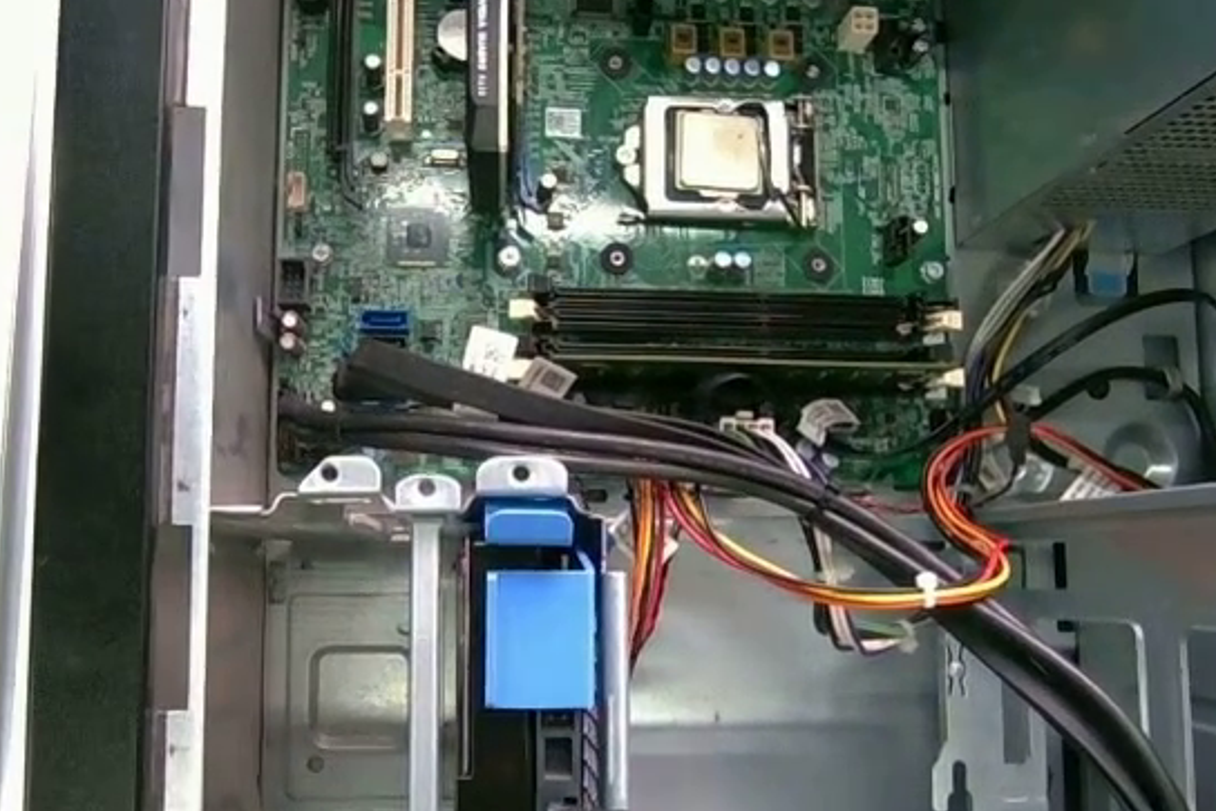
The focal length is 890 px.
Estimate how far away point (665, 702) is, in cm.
32.2
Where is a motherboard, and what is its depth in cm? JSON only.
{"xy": [615, 177], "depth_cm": 32.1}
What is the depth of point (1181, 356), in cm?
34.1
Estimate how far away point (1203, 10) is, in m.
0.223
